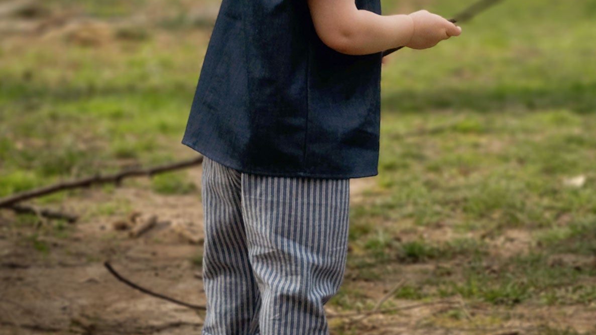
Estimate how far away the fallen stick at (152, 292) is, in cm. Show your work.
Opposite edges: (103, 263), (204, 309)
Actual size: about 32.7 cm
Size in pixels = sqrt((204 - 103)^2 + (309 - 263)^2) = 111 px
Focal length: about 1010 px
Depth = focal length * actual size / size in pixels = 1010 * 32.7 / 111 = 297.5 cm
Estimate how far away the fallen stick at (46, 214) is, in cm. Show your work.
Opposite edges: (7, 207), (76, 220)
Actual size: about 25.6 cm
Size in pixels = sqrt((76 - 7)^2 + (220 - 207)^2) = 70 px
Depth = focal length * actual size / size in pixels = 1010 * 25.6 / 70 = 369.4 cm
